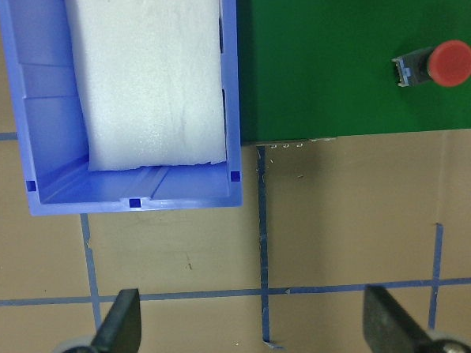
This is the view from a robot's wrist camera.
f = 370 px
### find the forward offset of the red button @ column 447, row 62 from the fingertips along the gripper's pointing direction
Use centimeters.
18.7 cm.

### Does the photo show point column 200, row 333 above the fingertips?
No.

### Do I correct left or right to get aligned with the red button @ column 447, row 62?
Right.

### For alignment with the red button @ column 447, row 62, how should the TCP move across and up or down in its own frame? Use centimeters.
19.1 cm right, 13.0 cm up.

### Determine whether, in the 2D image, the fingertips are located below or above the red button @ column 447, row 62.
Below.

